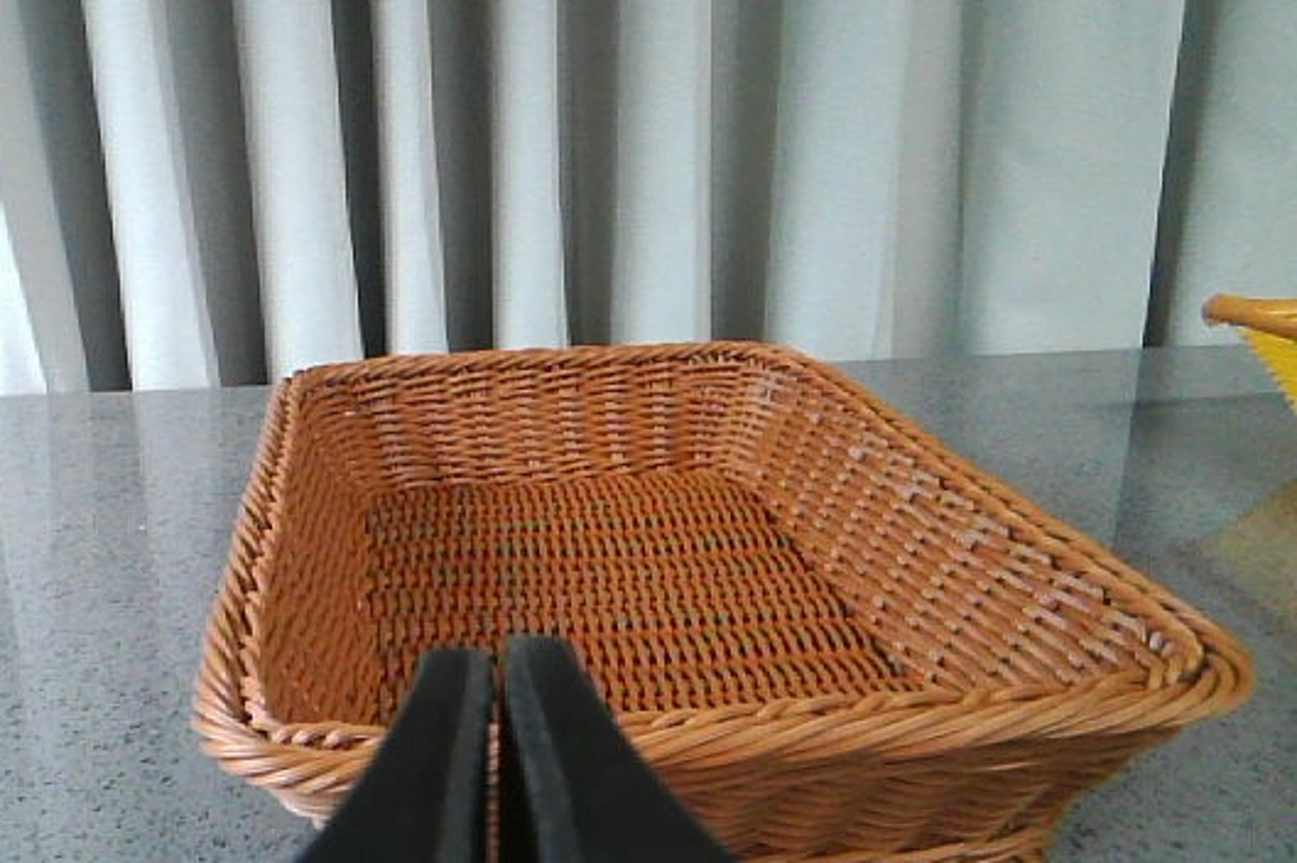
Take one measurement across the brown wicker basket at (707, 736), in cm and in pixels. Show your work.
Real span ≈ 25.8 cm
Opposite edges: (236, 531), (1239, 703)
Span in pixels = √((1239 - 236)² + (703 - 531)²) = 1018 px
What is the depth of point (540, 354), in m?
0.554
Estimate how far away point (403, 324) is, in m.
0.774
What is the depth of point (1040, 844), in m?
0.300
